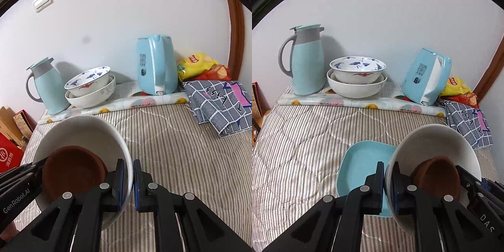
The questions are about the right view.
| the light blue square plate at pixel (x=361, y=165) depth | 233 millimetres. |
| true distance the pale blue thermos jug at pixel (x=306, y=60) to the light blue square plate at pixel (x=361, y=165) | 333 millimetres. |
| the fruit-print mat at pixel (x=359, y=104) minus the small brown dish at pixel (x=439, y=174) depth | 227 millimetres. |
